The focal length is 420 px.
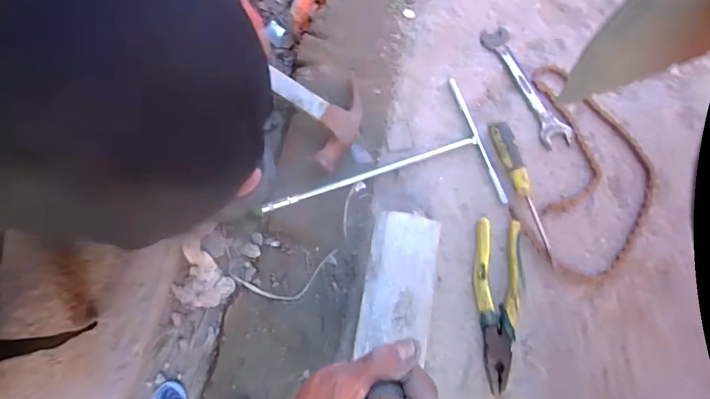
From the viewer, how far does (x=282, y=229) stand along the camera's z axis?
0.544m

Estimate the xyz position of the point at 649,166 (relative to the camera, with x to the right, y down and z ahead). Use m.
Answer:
(0.374, -0.042, 0.534)

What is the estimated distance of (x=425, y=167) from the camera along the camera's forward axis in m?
0.545

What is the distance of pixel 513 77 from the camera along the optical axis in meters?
0.565

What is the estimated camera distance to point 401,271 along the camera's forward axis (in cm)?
46.1

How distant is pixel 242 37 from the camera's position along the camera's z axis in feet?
0.637

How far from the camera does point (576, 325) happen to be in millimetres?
492

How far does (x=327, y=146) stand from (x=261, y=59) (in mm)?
329

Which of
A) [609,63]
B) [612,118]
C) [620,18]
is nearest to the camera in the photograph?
[620,18]

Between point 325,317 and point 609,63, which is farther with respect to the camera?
point 325,317

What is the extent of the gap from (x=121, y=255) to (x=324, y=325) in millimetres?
267

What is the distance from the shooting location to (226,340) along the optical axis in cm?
51.5

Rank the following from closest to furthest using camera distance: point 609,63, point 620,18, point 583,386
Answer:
point 620,18 < point 609,63 < point 583,386

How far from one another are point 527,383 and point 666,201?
0.283m

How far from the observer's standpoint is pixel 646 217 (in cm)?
51.3

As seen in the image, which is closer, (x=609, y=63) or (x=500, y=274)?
(x=609, y=63)

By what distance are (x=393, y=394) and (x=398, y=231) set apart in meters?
0.214

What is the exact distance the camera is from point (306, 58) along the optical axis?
58.5cm

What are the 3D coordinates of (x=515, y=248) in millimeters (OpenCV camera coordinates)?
(193, 59, 508)

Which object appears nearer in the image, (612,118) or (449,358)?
(449,358)

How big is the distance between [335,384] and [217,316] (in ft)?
0.918

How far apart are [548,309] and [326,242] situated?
27.7 cm

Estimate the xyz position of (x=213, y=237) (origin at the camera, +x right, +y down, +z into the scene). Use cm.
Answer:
(-18.2, 4.9, 54.0)
